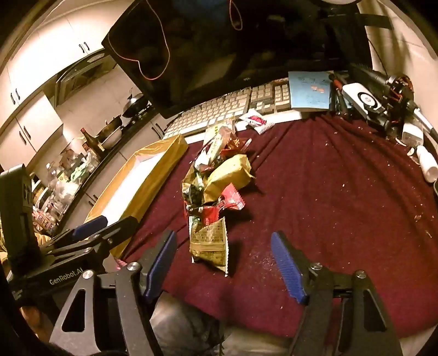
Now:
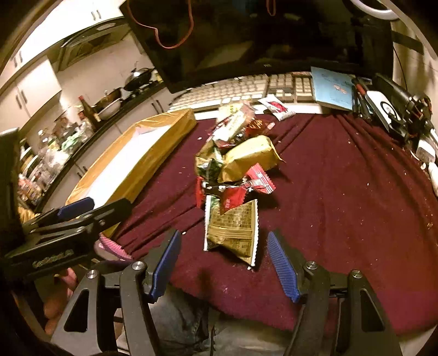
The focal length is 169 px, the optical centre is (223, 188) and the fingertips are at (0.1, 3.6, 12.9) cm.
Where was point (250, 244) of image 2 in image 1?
[223, 255]
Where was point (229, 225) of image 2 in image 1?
[202, 240]
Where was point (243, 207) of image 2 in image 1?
[215, 224]
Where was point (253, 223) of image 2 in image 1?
[224, 237]
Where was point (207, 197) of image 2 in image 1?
[189, 217]
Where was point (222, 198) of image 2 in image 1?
[202, 218]
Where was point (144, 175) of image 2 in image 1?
[144, 202]
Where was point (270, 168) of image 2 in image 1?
[244, 185]
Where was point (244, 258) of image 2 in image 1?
[220, 267]
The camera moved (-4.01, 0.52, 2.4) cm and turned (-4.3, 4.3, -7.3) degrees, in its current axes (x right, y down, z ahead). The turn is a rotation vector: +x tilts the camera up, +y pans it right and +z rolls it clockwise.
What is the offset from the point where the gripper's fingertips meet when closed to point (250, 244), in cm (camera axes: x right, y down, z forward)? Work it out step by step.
Match in image 1: (223, 255)
Lens distortion: small
Without the rotation = (223, 255) rotated by (4.3, -4.3, 7.3) degrees = (203, 240)
Parallax in x = 203 - 250 = -47 px
Pixels from centre = 203 - 223 = -20 px
Depth = (focal length * move right - pixels from centre * move ahead) / parallax = (169 * (-4.01) - (-20) * 2.4) / (-47) = (-677.69 - (-48)) / (-47) = -629.69 / (-47) = 13.4 cm
Right of the camera ≈ 2.2 cm
Down from the camera ≈ 4.7 cm
Offset = (right, down, depth) - fingertips = (2.2, 4.7, 13.4) - (0.1, 3.6, 12.9) = (2.1, 1.1, 0.5) cm
Between the fingers? maybe
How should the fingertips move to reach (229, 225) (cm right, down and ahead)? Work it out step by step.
Match in image 1: (202, 240)
Lens distortion: small
Without the rotation = (202, 240) rotated by (4.3, -4.3, 7.3) degrees = (184, 223)
Parallax in x = 184 - 229 = -45 px
Pixels from centre = 184 - 223 = -39 px
Depth = (focal length * move right - pixels from centre * move ahead) / parallax = (169 * (-4.01) - (-39) * 2.4) / (-45) = (-677.69 - (-93.6)) / (-45) = -584.09 / (-45) = 13.0 cm
Right of the camera = (x - centre x) * depth / focal length = (229 - 223) * 13.0 / 169 = 0.5 cm
Down from the camera = (y - centre y) * depth / focal length = (225 - 188) * 13.0 / 169 = 2.8 cm
Offset = (right, down, depth) - fingertips = (0.5, 2.8, 13.0) - (0.1, 3.6, 12.9) = (0.4, -0.8, 0.1) cm
Between the fingers? yes
